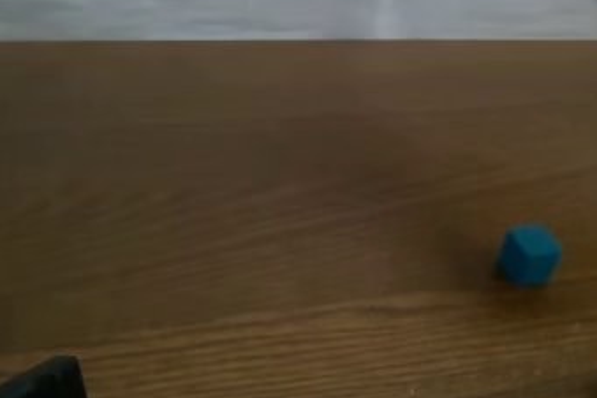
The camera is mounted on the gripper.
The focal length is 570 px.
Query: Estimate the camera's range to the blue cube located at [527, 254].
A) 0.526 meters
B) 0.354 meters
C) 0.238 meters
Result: B
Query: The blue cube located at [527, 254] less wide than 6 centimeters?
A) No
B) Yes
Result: B
